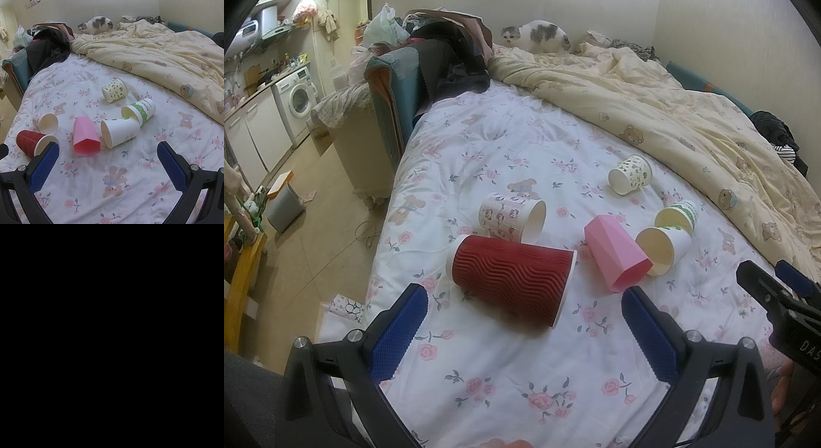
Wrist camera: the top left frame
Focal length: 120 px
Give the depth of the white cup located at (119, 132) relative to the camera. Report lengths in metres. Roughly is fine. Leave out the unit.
0.26
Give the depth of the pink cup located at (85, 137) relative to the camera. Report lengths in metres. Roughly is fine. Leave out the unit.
0.25
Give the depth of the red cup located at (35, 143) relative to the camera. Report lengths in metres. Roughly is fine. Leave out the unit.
0.22
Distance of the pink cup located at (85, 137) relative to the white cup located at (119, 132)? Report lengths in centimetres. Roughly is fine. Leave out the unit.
8
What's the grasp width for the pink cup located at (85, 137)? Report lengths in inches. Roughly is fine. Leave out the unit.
2
